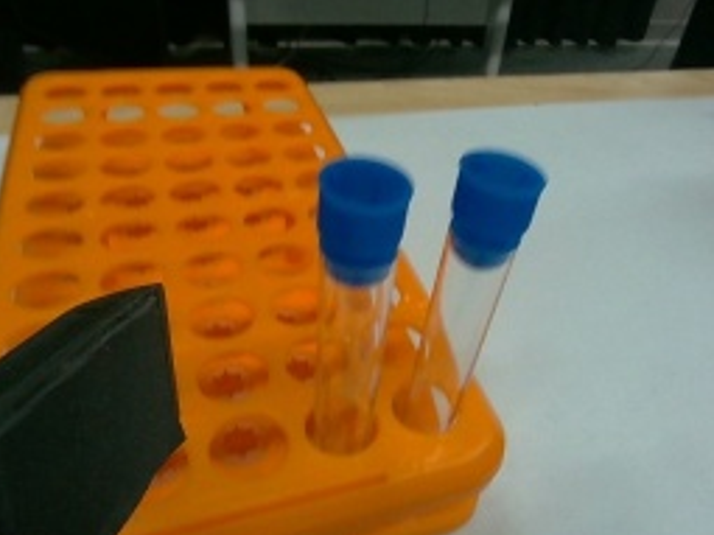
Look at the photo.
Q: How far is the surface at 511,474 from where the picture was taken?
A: about 195 millimeters
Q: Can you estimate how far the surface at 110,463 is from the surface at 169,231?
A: about 142 millimeters
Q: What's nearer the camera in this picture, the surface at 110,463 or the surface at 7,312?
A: the surface at 110,463
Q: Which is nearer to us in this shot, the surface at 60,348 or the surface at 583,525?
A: the surface at 60,348
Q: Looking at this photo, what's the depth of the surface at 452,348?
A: about 136 millimeters
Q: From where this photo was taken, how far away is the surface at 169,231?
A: about 209 millimeters
